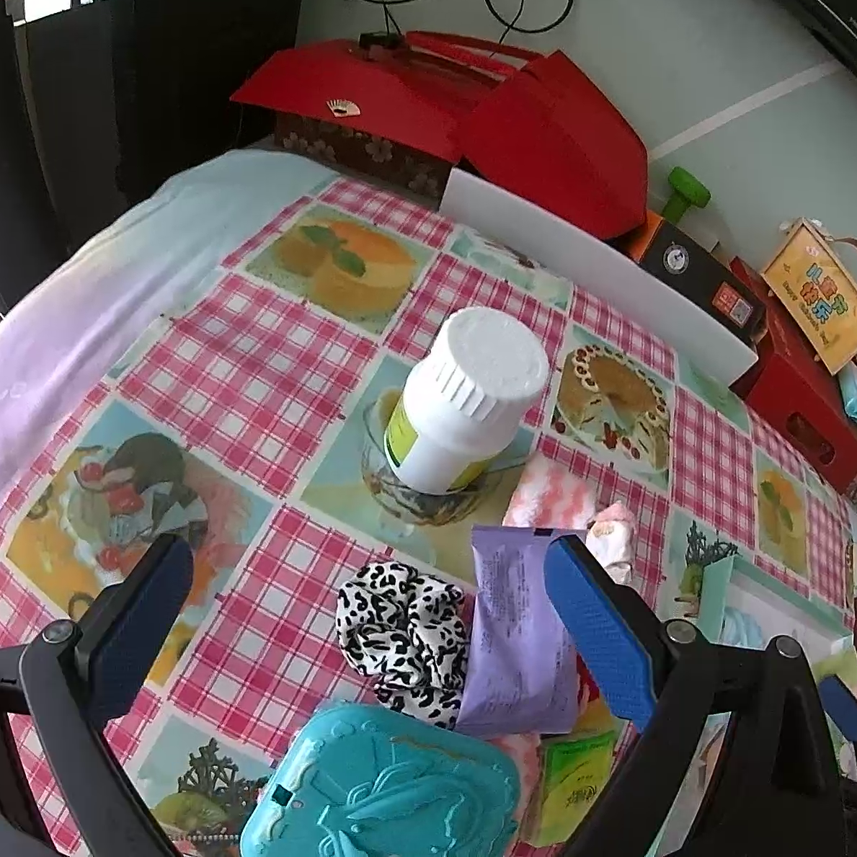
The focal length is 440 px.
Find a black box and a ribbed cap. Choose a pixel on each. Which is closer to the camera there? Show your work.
Black box: pixel (699, 280), depth ≈ 33.9 cm
Ribbed cap: pixel (461, 403), depth ≈ 17.0 cm
Compare the depths: 17.0 < 33.9
Closer to the camera: ribbed cap
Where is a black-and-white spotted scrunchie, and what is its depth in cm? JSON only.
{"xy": [403, 641], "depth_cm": 17.0}
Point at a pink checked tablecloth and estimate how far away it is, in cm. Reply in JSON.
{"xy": [252, 367], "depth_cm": 25.6}
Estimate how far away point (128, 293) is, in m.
0.267
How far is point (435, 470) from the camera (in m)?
0.209
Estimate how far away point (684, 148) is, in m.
0.436
